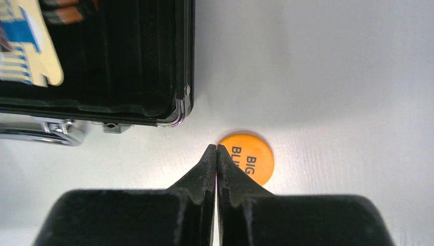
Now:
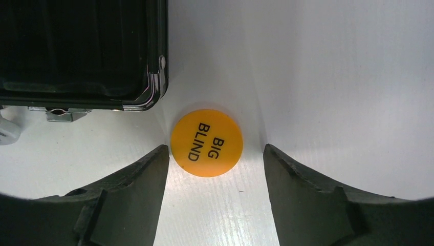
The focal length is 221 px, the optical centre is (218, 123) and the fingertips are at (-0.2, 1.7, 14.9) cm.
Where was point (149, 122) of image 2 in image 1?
[178, 134]
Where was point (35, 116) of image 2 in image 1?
[94, 126]
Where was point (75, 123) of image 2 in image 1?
[122, 133]
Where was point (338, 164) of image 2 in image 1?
[357, 180]
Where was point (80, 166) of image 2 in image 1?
[124, 166]
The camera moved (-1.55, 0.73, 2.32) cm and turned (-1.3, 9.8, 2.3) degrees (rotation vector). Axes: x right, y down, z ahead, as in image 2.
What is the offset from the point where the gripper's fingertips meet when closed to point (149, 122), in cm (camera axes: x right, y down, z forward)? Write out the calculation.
Same point in image 1: (178, 134)
Lens distortion: small
Corrected for the turn = (178, 134) rotated by (1.3, -9.8, -2.3) degrees = (138, 132)
Shift in x = 138 - 149 = -11 px
Pixels from centre = 138 - 218 = -80 px
Depth = (focal length * move right - pixels from centre * move ahead) / shift = (221 * (-1.55) - (-80) * 2.32) / (-11) = (-342.55 - (-185.6)) / (-11) = -156.95 / (-11) = 14.3 cm
Right of the camera = (x - centre x) * depth / focal length = (149 - 218) * 14.3 / 221 = -4.5 cm
Down from the camera = (y - centre y) * depth / focal length = (122 - 123) * 14.3 / 221 = -0.1 cm
From the fingertips = (right, down, depth) - fingertips = (-4.5, -0.1, 14.3) - (-0.2, 1.7, 14.9) = (-4.3, -1.8, -0.6) cm
Is that point where the fingertips would close? maybe
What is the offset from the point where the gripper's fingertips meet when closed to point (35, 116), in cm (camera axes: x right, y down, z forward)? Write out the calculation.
Same point in image 1: (94, 126)
Lens distortion: small
Corrected for the turn = (94, 126) rotated by (1.3, -9.8, -2.3) degrees = (39, 127)
Shift in y = 127 - 116 = 11 px
Pixels from centre = 127 - 123 = 4 px
Depth = (focal length * move down - pixels from centre * move ahead) / shift = (221 * 0.73 - 4 * 2.32) / 11 = (161.33 - 9.28) / 11 = 152.05 / 11 = 13.8 cm
Right of the camera ~ -11.6 cm
Down from the camera ~ -0.4 cm
From the fingertips = (right, down, depth) - fingertips = (-11.6, -0.4, 13.8) - (-0.2, 1.7, 14.9) = (-11.4, -2.1, -1.1) cm
Is that point where the fingertips would close? no
